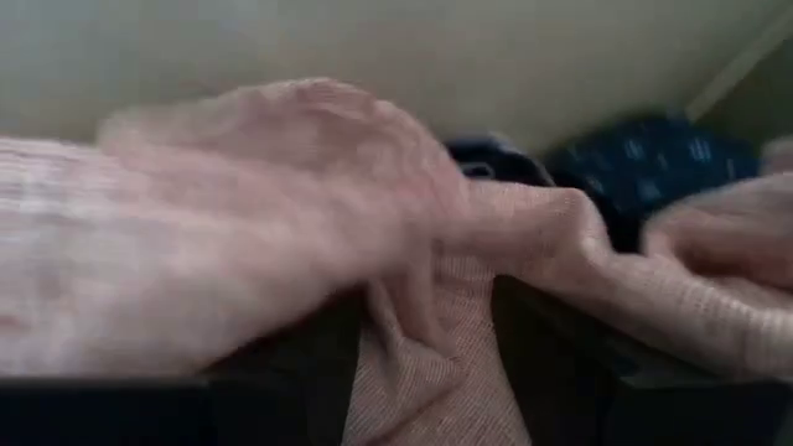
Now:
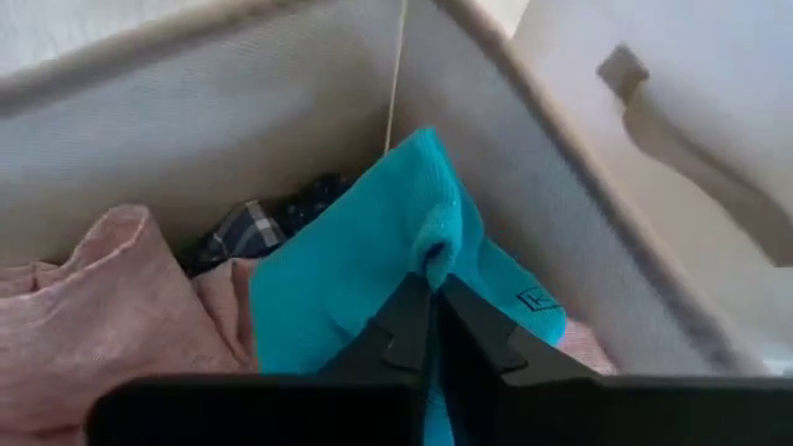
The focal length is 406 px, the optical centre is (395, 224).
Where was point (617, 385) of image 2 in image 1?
on the gripper
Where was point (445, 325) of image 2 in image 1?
on the gripper
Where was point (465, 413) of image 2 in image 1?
on the gripper
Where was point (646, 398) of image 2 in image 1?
on the gripper
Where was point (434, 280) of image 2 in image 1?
on the gripper
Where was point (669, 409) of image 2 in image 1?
on the gripper
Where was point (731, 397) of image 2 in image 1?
on the gripper
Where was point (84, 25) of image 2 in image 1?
out of view
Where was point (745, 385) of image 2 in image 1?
on the gripper
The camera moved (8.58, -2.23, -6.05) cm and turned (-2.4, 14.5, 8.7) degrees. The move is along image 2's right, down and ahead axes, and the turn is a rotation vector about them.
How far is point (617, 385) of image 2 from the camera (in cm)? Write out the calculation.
In image 1: it moves with the camera, so can't triangulate
Estimated depth ~ 3.6 cm
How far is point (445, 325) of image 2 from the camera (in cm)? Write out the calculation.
In image 1: it moves with the camera, so can't triangulate
Estimated depth ~ 9.1 cm
